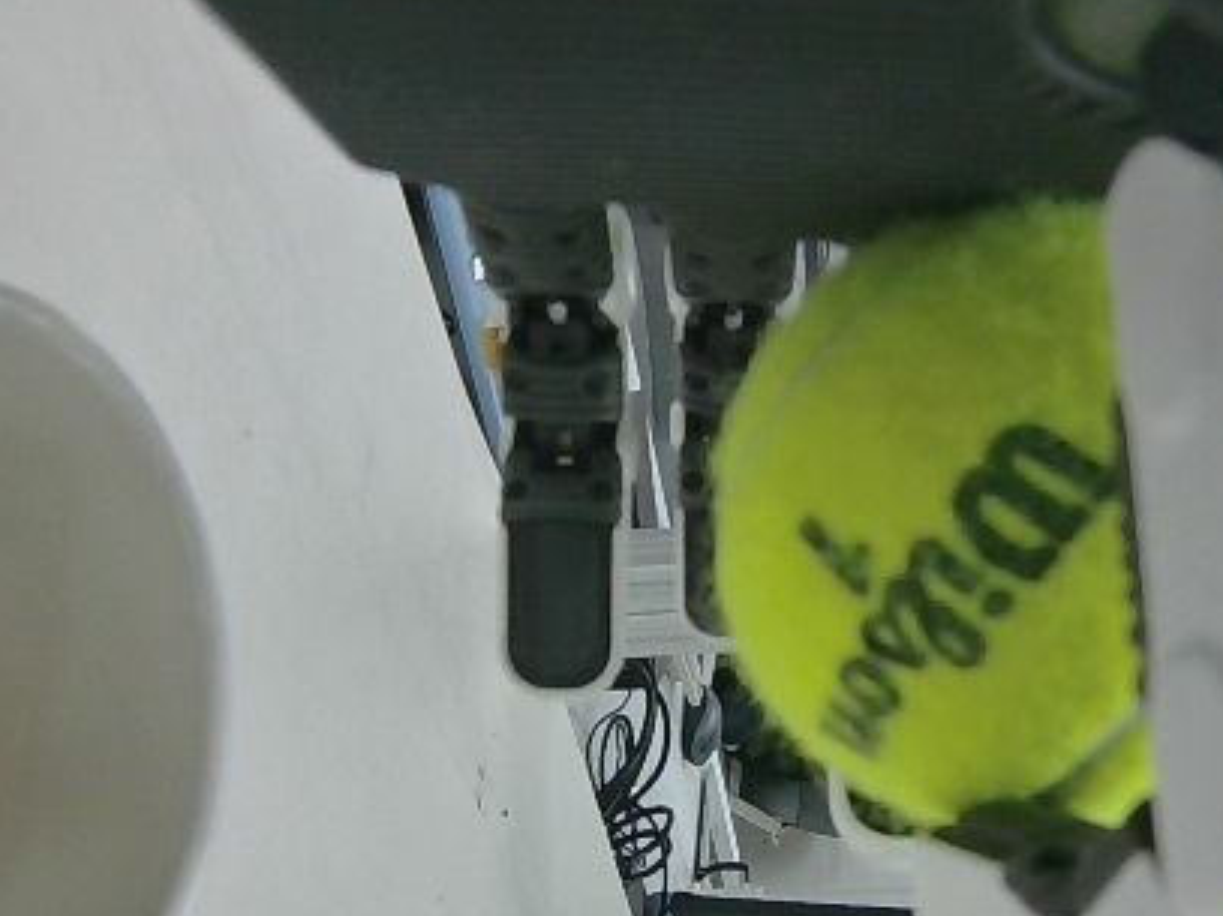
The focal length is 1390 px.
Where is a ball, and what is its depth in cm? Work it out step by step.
Location: (933, 515)
Edge pixels: (896, 230), (949, 825)
Size in the image = sqrt((949 - 896)**2 + (825 - 230)**2) = 597 px
Physical size ~ 5.1 cm
Depth = focal length * physical size / size in the image = 1390 * 5.1 / 597 = 11.9 cm
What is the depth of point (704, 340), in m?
0.181
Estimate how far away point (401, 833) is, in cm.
52.3
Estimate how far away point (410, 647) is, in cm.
54.4
